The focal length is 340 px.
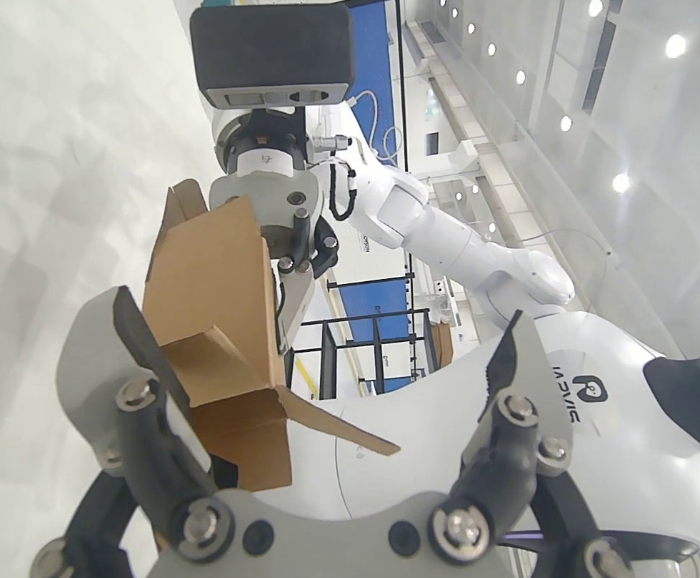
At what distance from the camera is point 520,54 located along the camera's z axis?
5.198 m

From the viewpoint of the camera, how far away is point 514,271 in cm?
56.4

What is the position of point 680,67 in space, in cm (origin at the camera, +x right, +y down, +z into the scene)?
(326.9, -218.7, 322.4)

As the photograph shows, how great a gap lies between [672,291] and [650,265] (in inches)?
14.66

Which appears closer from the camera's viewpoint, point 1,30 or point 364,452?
point 1,30

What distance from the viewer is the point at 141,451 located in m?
0.063

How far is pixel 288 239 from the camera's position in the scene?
21.2 centimetres

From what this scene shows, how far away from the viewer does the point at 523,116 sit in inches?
218.41

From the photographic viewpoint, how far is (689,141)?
3.302 meters

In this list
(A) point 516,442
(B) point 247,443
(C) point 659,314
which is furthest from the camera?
(C) point 659,314

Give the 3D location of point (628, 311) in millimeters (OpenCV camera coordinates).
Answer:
(3447, 275, 4209)

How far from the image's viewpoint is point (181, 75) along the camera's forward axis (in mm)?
480

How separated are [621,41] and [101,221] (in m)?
5.475

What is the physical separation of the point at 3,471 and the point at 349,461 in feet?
1.285

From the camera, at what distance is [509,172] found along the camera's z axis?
5.790 meters

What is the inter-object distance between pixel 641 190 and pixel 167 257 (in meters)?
5.168

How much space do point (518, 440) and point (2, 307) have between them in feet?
1.002

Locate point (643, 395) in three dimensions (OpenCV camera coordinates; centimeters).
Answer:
(31.9, 11.5, 36.4)

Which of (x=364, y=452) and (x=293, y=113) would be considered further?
(x=364, y=452)

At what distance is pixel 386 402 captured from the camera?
1.749 feet

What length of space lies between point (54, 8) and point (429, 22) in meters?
8.524

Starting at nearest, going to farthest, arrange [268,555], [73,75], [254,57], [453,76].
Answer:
[268,555] < [254,57] < [73,75] < [453,76]
